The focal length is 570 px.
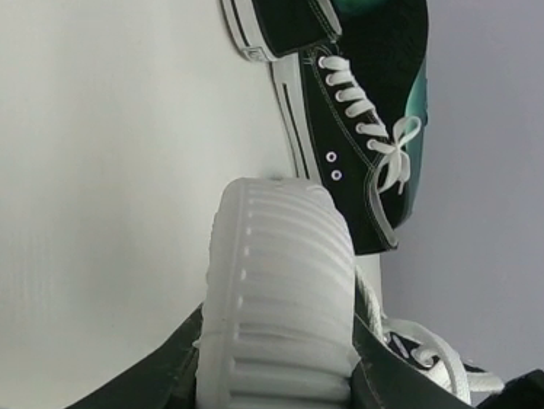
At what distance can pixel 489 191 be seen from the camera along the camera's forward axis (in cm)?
72.3

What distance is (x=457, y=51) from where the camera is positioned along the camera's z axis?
749mm

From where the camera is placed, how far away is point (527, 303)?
696 mm

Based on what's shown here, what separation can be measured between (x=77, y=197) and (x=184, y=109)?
11.7 cm

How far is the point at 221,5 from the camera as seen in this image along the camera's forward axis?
449mm

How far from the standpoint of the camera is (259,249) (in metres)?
0.10

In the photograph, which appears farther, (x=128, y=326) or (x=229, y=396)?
(x=128, y=326)

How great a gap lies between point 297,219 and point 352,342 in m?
0.03

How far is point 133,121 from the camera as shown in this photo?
350mm

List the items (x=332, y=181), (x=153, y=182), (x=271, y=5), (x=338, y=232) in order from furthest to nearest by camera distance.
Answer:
(x=332, y=181) > (x=271, y=5) > (x=153, y=182) > (x=338, y=232)

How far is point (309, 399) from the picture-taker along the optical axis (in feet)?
0.30

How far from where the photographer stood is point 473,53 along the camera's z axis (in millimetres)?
739

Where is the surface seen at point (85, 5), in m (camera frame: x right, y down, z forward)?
(-0.105, -0.111, 0.324)

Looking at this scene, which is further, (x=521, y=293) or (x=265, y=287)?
(x=521, y=293)

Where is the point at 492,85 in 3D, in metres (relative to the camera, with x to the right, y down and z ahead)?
(0.278, -0.150, 0.726)

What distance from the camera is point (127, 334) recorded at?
0.33m

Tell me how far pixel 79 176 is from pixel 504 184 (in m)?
0.57

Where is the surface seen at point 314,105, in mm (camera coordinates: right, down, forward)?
(38, -87, 509)

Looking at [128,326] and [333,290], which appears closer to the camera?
[333,290]

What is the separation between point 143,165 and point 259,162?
143 millimetres

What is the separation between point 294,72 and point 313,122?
0.05m

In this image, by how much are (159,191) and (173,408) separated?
0.29 metres

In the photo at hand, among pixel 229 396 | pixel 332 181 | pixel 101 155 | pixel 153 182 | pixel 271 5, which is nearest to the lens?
pixel 229 396
